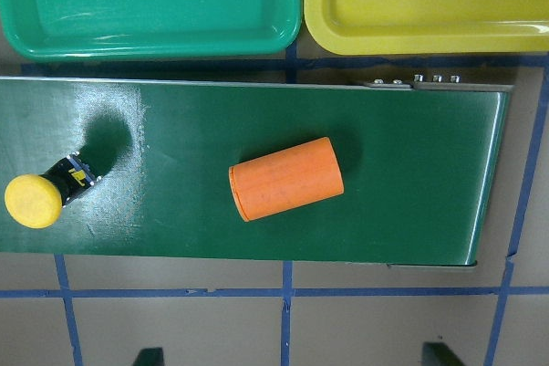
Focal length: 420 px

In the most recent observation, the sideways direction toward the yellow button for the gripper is left.
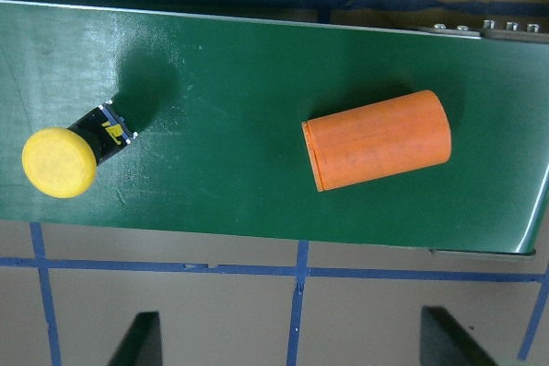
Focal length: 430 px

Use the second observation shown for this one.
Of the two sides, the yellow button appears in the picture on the left.
